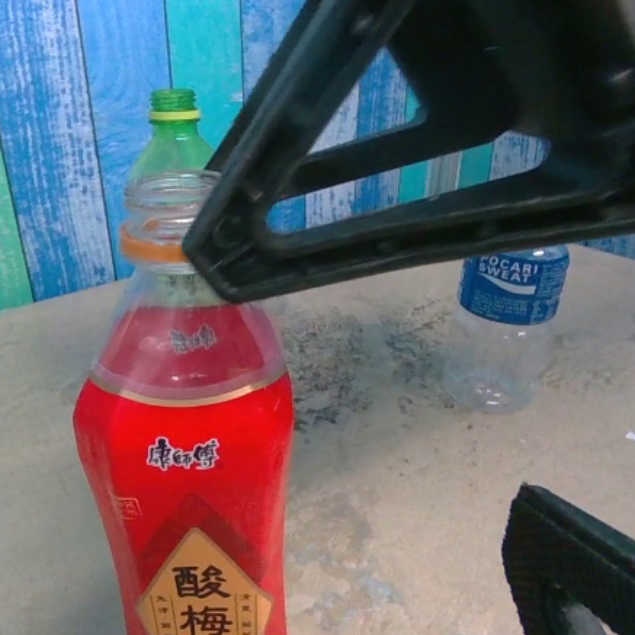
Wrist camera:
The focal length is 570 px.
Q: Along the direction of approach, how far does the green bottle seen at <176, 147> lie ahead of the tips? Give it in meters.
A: 0.266 meters
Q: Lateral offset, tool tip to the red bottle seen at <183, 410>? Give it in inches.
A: 0.6 inches left
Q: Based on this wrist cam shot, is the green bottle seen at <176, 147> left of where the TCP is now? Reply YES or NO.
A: YES
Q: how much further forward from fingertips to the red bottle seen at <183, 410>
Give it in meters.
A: 0.038 meters
